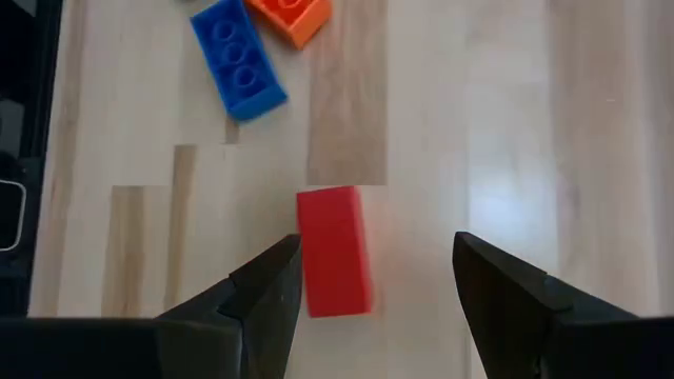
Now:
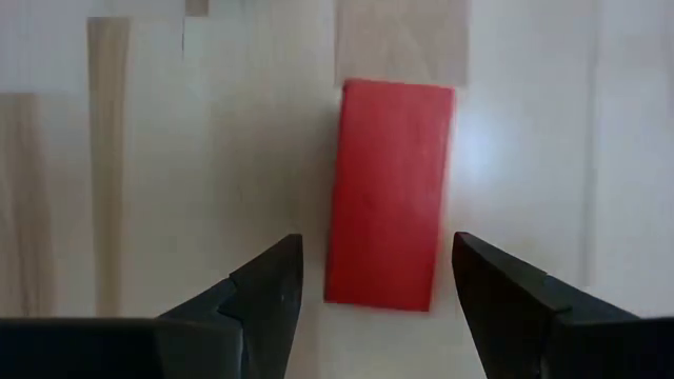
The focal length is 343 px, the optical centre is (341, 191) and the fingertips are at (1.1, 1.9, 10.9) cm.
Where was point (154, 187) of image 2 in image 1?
[202, 247]
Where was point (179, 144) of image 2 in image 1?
[218, 221]
